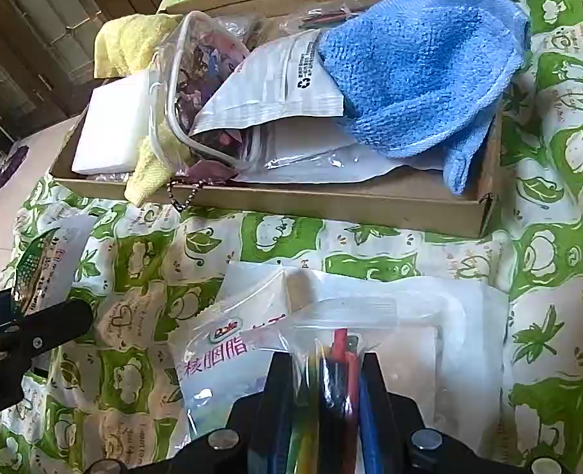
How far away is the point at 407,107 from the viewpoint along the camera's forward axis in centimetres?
15.9

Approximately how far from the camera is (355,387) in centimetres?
10.3

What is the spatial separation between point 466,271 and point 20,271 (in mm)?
229

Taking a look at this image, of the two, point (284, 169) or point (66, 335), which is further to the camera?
point (284, 169)

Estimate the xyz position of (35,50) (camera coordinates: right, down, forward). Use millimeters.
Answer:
(-1211, -882, 1414)

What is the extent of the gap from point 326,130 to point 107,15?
4.765 ft

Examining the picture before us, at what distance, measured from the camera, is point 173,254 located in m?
0.225

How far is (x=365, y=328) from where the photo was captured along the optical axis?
141mm

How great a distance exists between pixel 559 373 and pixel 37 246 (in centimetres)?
24.3

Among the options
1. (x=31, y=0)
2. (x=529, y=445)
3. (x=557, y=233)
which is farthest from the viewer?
(x=31, y=0)

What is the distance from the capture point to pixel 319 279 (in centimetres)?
17.7

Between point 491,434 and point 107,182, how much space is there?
0.798 feet

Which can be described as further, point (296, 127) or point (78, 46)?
point (78, 46)

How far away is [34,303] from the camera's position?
0.558ft

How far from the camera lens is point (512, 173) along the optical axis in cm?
17.4

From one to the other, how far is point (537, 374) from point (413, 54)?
0.462 ft

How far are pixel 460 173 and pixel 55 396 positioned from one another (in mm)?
256

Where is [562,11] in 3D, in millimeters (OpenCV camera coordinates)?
(174, -156, 185)

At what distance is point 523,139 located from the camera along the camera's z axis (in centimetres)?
18.2

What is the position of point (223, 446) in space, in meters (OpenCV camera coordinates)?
(-0.015, 0.042, 0.072)

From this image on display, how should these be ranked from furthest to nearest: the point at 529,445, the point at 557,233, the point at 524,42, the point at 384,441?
the point at 557,233 → the point at 524,42 → the point at 529,445 → the point at 384,441

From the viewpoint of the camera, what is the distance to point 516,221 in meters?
0.161
